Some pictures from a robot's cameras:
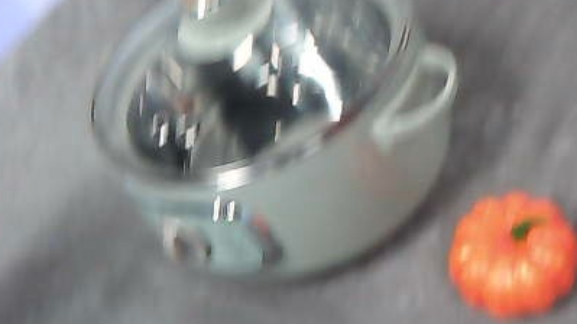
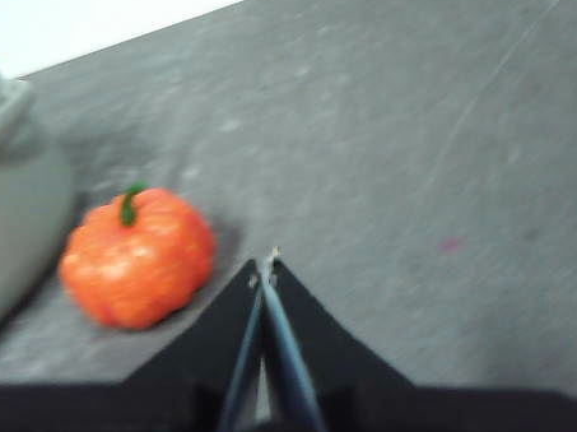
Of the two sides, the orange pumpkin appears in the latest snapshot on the left.
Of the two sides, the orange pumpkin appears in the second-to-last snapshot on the right.
